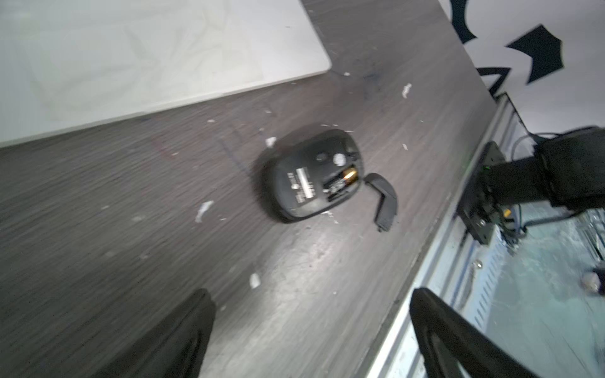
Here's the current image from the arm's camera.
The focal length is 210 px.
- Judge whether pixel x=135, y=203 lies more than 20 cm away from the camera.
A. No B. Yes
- A
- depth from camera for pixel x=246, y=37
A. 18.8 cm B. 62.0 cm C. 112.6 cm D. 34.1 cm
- A
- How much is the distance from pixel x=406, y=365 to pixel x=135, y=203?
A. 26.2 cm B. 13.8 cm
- A
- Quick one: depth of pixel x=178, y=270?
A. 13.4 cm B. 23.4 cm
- A
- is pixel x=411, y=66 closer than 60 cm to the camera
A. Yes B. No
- A
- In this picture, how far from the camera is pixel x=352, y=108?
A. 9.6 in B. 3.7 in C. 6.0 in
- A
